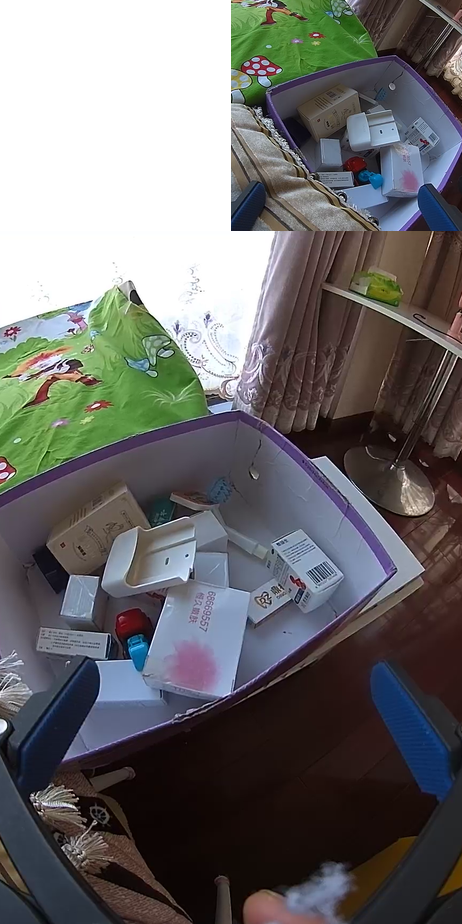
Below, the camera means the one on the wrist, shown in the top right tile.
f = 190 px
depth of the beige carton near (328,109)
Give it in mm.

289

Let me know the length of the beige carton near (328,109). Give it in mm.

101

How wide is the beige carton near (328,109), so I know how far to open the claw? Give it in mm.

69

